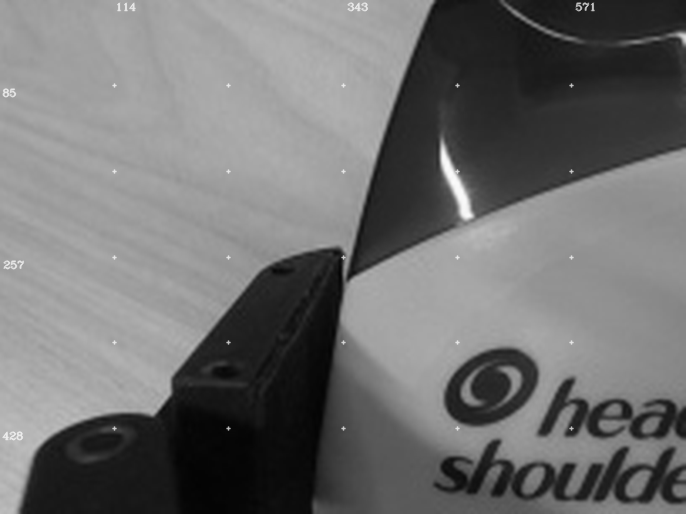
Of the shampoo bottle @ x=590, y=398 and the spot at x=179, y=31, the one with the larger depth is the spot at x=179, y=31.
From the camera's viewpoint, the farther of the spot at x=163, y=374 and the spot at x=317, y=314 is the spot at x=163, y=374.
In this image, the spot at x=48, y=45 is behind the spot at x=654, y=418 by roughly 107 mm.
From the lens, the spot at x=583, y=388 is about 73 mm away.
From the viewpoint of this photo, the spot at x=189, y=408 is 71 mm away.
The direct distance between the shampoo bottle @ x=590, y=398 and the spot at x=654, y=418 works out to 7 mm.
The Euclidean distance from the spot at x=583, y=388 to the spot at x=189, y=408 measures 38 mm.
